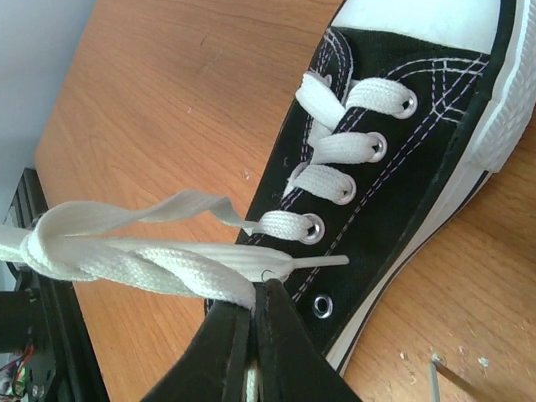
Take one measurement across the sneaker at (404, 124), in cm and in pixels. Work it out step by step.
Physical span ≈ 8.1 cm
Edge pixels: (310, 63), (487, 178)
Span in the image = √((487 - 310)² + (178 - 63)²) = 211 px
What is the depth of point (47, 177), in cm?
53.6
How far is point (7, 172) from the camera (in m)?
0.645
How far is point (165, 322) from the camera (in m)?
0.261
